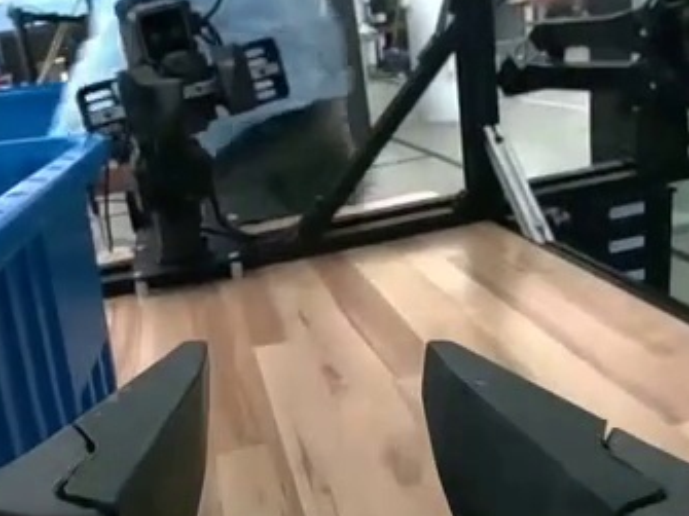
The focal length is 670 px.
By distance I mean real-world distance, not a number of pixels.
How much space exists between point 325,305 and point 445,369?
20.94 inches

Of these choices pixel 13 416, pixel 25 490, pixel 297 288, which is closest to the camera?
pixel 25 490

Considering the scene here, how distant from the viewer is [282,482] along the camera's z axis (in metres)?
0.389

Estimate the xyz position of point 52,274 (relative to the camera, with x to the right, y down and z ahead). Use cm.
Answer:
(-14.4, 0.8, 31.4)

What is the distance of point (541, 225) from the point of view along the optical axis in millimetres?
731

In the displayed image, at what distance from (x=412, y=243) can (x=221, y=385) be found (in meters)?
0.332

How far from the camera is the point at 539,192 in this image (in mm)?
820

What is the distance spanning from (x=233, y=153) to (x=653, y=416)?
482 millimetres

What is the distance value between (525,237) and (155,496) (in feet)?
2.316

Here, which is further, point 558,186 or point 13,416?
point 558,186

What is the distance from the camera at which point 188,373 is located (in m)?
0.088

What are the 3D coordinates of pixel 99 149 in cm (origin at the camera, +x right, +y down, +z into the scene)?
(-15.8, -7.0, 41.5)

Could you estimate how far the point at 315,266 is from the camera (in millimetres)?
740

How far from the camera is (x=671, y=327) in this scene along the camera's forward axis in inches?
20.32

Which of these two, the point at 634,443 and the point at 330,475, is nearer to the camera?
the point at 634,443

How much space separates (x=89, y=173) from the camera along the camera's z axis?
0.388 meters

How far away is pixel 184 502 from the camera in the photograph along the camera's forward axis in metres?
0.083

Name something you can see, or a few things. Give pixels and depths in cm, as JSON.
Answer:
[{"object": "small pale label", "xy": [264, 70], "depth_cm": 54.9}]
